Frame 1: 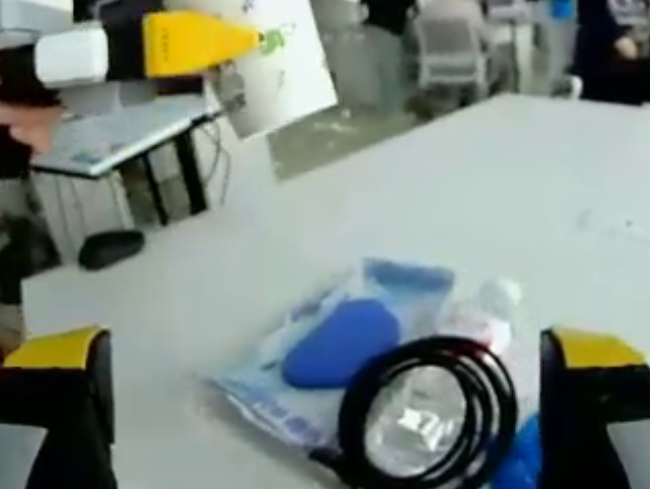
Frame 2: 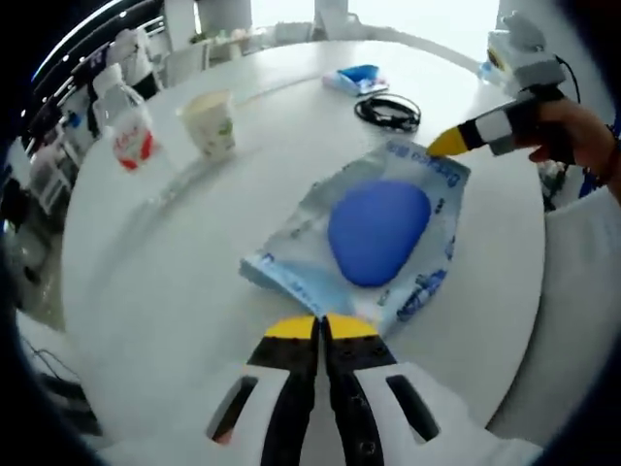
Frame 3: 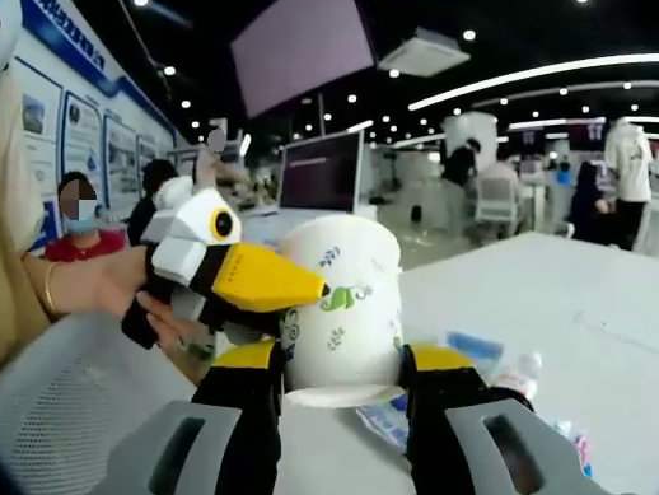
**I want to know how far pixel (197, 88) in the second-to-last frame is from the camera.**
around 42.7 cm

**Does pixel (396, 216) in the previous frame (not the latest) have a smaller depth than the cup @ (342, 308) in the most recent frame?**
no

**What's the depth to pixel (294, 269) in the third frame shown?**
around 11.2 cm

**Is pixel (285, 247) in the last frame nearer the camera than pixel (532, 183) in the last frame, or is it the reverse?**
pixel (285, 247) in the last frame

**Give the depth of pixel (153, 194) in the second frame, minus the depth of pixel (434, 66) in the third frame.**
-258.9 cm

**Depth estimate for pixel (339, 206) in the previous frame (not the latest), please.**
around 17.0 cm

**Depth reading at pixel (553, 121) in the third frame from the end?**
around 79.5 cm

